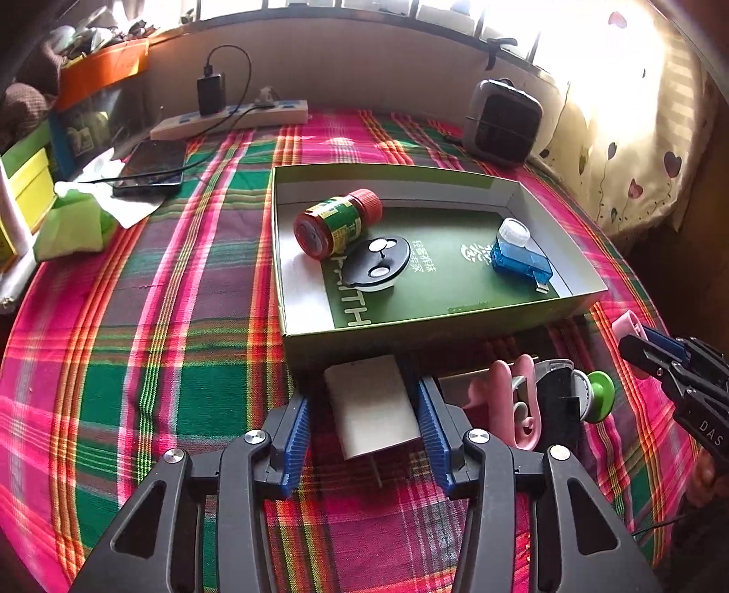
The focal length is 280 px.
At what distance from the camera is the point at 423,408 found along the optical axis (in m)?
0.10

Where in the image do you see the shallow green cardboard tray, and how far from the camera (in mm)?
[410, 333], 121 mm

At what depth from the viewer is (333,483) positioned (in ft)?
0.34

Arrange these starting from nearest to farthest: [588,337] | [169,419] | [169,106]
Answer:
[169,419] → [588,337] → [169,106]

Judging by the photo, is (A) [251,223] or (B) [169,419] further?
(A) [251,223]

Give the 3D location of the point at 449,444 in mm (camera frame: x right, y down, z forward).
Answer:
(26, 40, 75)

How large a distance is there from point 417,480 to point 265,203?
8.58 inches

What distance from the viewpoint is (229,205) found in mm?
199

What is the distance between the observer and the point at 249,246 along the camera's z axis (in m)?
0.18

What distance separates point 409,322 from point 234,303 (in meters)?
0.10

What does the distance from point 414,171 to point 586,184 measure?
0.53 meters

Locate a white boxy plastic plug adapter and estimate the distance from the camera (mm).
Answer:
(372,406), 107 mm

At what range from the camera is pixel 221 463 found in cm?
6.5

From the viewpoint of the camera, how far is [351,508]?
0.10m

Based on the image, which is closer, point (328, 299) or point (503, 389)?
point (503, 389)

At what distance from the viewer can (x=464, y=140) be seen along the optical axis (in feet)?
1.16

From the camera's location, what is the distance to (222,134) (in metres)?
0.30

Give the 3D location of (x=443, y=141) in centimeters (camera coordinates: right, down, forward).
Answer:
(13.0, -27.5, 38.6)

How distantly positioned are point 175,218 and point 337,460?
0.22 m
